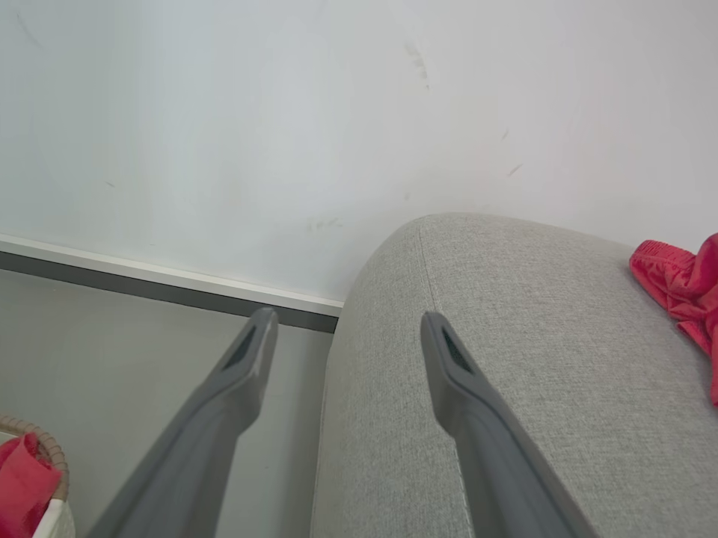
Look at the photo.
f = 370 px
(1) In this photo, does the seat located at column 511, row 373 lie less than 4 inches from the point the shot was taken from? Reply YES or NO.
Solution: NO
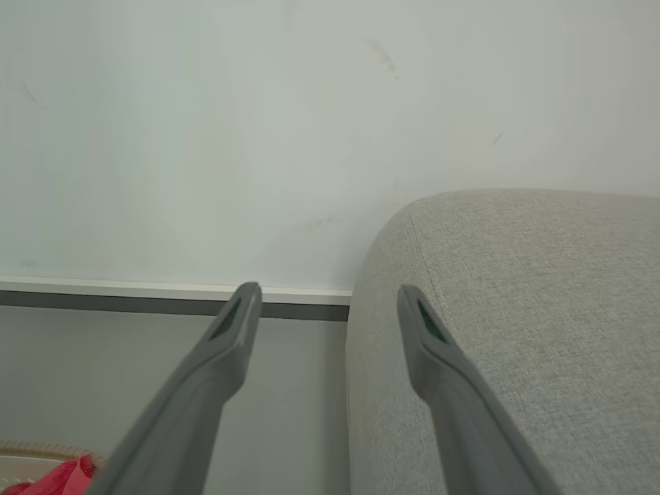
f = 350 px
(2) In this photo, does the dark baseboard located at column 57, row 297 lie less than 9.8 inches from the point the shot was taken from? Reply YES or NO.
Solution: NO
